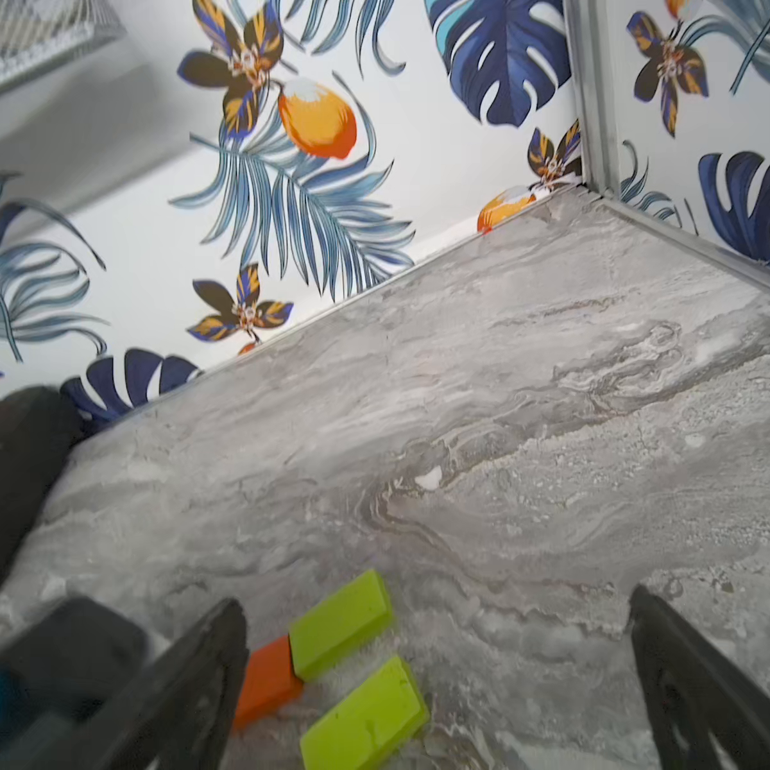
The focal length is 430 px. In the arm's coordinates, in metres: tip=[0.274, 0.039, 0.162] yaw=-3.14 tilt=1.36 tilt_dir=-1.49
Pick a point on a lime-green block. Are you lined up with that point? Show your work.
Lime-green block: pixel (352, 616)
Going straight down, the gripper lands: below the picture
Error right in the picture ≈ -0.109 m
Error up in the picture ≈ 0.072 m
Picture right, in the arm's axes = (cos(yaw), sin(yaw)) = (cos(-3.14), sin(-3.14)) = (-1.000, -0.002)
Picture up, in the arm's axes = (-sin(yaw), cos(yaw)) = (0.002, -1.000)
Move = error right × picture right + error up × picture up = -0.109 × (-1.000, -0.002) + 0.072 × (0.002, -1.000) = (0.109, -0.072) m
Goal = tip + move = (0.274, 0.039) + (0.109, -0.072) = (0.383, -0.033) m
Distance to move = √(0.109² + (-0.072)²) = 0.131 m
Lined up (within 0.02 m)? 0.131 ≥ 0.02, so no
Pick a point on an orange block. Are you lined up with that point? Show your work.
Orange block: pixel (271, 683)
Going straight down, the gripper lands: below the picture
Error right in the picture ≈ -0.156 m
Error up in the picture ≈ 0.044 m
Picture right, in the arm's axes = (cos(yaw), sin(yaw)) = (cos(-3.14), sin(-3.14)) = (-1.000, -0.002)
Picture up, in the arm's axes = (-sin(yaw), cos(yaw)) = (0.002, -1.000)
Move = error right × picture right + error up × picture up = -0.156 × (-1.000, -0.002) + 0.044 × (0.002, -1.000) = (0.156, -0.044) m
Goal = tip + move = (0.274, 0.039) + (0.156, -0.044) = (0.430, -0.005) m
Distance to move = √(0.156² + (-0.044)²) = 0.162 m
Lined up (within 0.02 m)? 0.162 ≥ 0.02, so no
